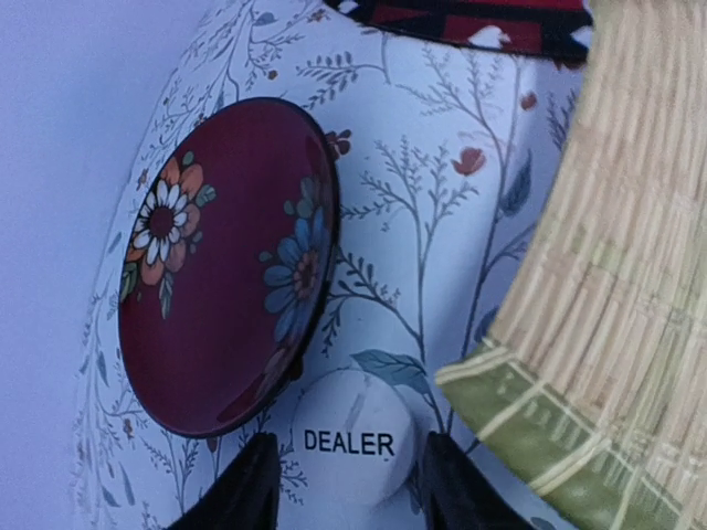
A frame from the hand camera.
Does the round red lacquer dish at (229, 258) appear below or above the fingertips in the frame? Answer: above
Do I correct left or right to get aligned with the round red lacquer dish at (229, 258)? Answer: left
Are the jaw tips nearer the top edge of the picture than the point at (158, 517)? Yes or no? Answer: yes
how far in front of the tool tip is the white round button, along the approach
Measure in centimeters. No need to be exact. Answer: 2
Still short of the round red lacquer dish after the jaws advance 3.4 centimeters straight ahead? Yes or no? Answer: yes
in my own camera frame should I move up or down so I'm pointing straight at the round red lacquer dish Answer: up
